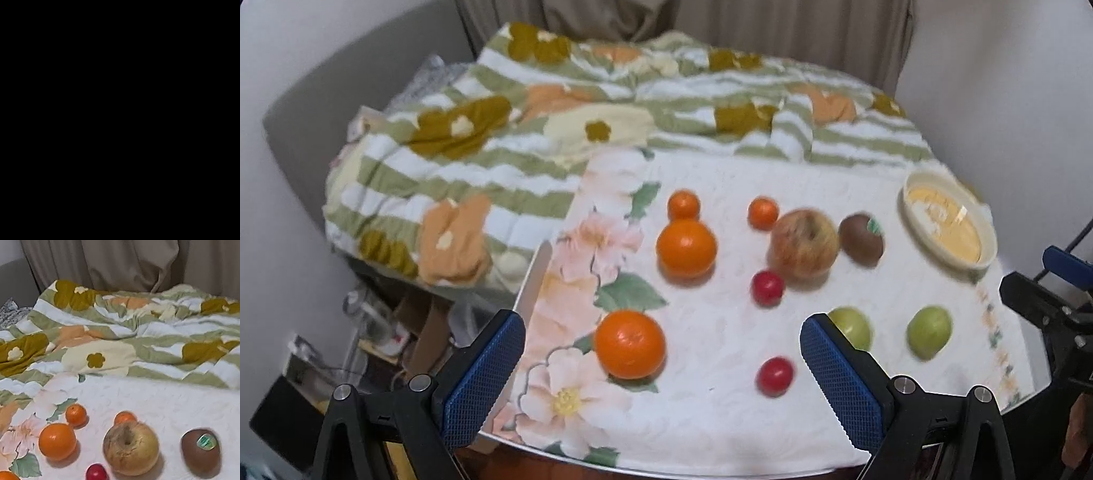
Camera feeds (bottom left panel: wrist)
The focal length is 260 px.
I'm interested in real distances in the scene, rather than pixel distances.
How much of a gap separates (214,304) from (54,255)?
1103 millimetres

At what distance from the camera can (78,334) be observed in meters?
1.086

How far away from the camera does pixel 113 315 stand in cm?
116.7

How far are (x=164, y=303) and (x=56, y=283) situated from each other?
1.901 ft

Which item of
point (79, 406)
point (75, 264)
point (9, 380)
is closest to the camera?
point (79, 406)

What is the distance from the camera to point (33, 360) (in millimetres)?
1083

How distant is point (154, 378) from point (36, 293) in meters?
1.347

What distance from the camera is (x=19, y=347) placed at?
1107 millimetres

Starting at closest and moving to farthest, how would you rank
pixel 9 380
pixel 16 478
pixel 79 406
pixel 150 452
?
pixel 150 452
pixel 16 478
pixel 79 406
pixel 9 380

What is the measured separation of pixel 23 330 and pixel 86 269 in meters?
0.636

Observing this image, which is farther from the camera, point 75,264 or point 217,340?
point 75,264

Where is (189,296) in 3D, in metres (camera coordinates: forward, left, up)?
(1.284, -0.342, 0.344)

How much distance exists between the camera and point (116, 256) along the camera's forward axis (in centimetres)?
144.4

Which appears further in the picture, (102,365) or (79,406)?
(102,365)

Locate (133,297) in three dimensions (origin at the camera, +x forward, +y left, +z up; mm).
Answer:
(1257, -57, 311)

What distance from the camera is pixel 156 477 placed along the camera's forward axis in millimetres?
310

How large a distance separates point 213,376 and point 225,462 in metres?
0.375

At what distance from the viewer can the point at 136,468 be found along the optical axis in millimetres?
288

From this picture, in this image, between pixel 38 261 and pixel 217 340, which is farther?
pixel 38 261

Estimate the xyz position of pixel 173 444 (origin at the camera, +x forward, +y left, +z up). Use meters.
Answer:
(0.351, -0.077, -0.122)

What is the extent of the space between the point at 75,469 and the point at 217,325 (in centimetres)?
87.8

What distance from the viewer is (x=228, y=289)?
4.635ft

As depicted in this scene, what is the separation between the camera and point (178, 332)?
98.3cm
